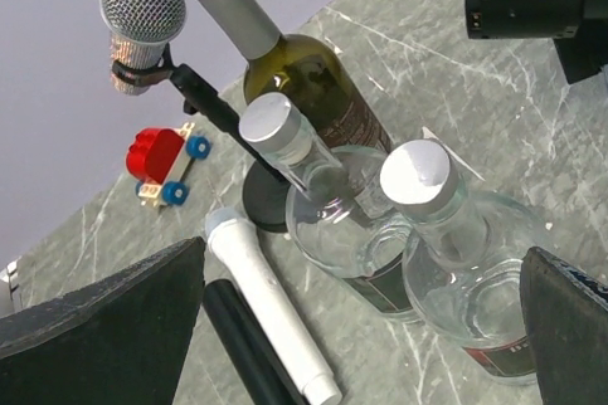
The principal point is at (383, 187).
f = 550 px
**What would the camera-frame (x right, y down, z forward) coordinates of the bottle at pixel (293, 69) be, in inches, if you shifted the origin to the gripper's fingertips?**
(-2.2, -3.8, 8.6)

